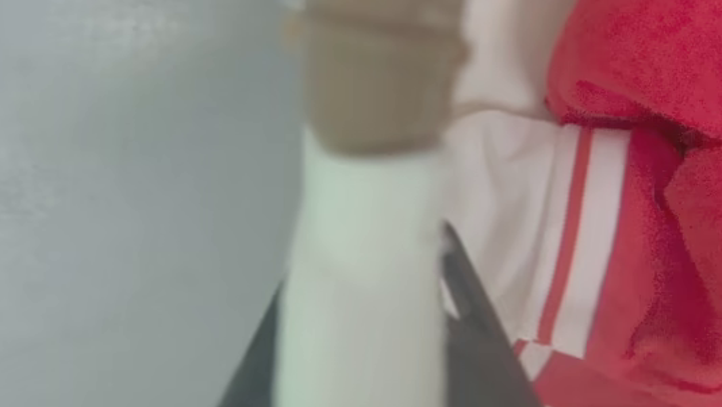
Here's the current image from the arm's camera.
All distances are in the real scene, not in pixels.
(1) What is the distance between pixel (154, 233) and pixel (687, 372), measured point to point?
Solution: About 16.6cm
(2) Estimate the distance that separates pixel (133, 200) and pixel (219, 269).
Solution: About 3.7cm
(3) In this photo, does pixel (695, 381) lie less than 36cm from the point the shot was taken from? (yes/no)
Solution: Yes
